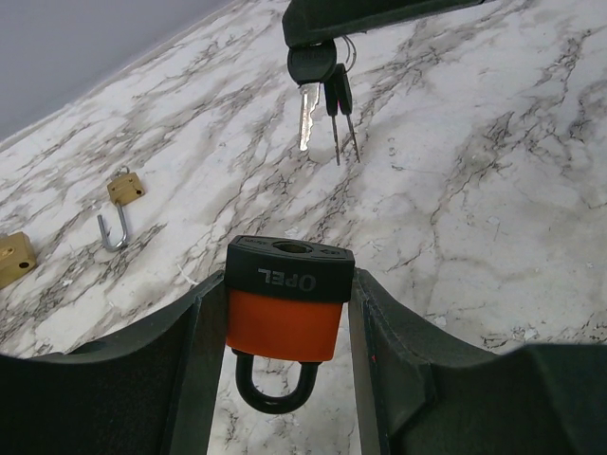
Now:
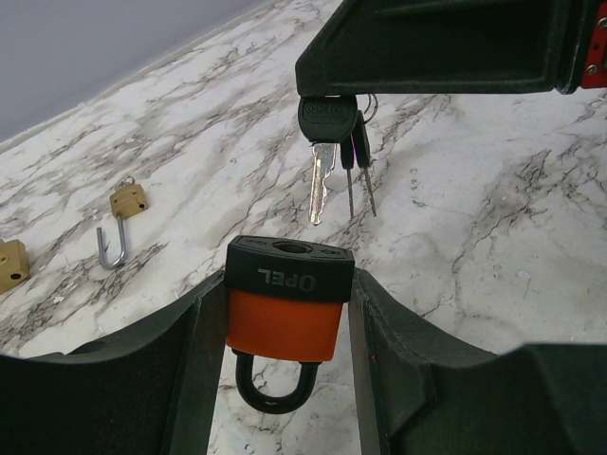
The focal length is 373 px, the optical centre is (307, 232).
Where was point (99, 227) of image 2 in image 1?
[99, 214]
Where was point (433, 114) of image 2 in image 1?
[407, 88]
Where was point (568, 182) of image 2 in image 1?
[530, 138]
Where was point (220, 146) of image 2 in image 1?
[208, 133]
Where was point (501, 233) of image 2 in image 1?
[472, 187]
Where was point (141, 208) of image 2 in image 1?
[139, 194]
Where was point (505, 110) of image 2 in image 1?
[472, 80]
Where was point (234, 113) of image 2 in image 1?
[219, 101]
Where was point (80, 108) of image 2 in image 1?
[67, 109]
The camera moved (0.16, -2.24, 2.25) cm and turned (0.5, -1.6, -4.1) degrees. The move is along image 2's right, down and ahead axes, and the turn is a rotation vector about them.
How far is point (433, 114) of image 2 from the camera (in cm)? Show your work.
Match in image 1: (407, 88)
Lens distortion: small
Corrected for the turn = (407, 88) rotated by (-0.5, 1.6, 4.1) degrees = (428, 98)
Parallax in y = 98 - 114 = -16 px
Pixels from centre = 98 - 232 = -134 px
Depth = (focal length * move down - pixels from centre * move ahead) / parallax = (373 * (-2.24) - (-134) * 2.25) / (-16) = (-835.52 - (-301.5)) / (-16) = -534.02 / (-16) = 33.4 cm
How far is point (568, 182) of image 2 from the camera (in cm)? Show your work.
Match in image 1: (530, 138)
Lens distortion: small
Corrected for the turn = (530, 138) rotated by (-0.5, 1.6, 4.1) degrees = (550, 157)
Parallax in y = 157 - 182 = -25 px
Pixels from centre = 157 - 232 = -75 px
Depth = (focal length * move down - pixels from centre * move ahead) / parallax = (373 * (-2.24) - (-75) * 2.25) / (-25) = (-835.52 - (-168.75)) / (-25) = -666.77 / (-25) = 26.7 cm
